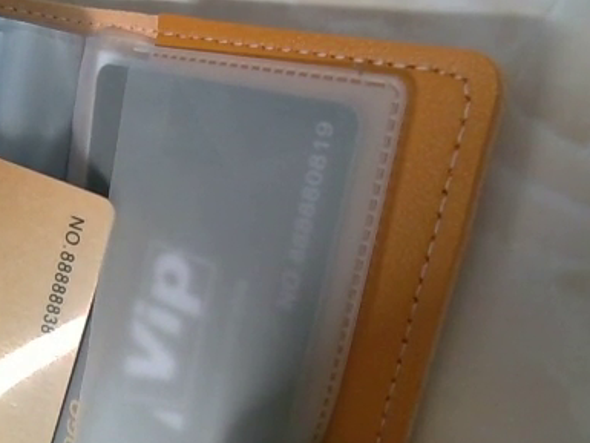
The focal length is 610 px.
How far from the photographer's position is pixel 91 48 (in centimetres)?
10.9

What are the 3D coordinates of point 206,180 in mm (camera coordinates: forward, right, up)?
(95, -14, 6)

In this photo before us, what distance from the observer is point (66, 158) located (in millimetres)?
113

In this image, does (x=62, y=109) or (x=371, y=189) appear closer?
(x=371, y=189)

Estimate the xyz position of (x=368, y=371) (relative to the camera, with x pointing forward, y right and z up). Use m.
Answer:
(0.085, 0.010, -0.021)

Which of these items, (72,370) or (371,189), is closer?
(371,189)

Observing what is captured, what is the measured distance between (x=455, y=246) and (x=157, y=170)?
0.050 metres

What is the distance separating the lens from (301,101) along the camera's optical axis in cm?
8.8

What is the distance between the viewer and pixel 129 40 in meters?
0.105

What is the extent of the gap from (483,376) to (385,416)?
1.5 centimetres

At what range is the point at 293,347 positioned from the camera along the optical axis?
8.8 cm

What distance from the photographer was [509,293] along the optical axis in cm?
8.3

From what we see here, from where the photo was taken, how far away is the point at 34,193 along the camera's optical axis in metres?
0.105

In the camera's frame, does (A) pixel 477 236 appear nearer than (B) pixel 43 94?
Yes

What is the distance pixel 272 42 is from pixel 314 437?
0.194 feet

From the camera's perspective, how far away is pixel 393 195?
0.082 metres

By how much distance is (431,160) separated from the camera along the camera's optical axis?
80 mm

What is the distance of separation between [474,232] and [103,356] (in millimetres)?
68

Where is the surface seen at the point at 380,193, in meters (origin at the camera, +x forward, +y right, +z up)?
(0.083, 0.011, 0.004)

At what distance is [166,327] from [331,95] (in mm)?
46
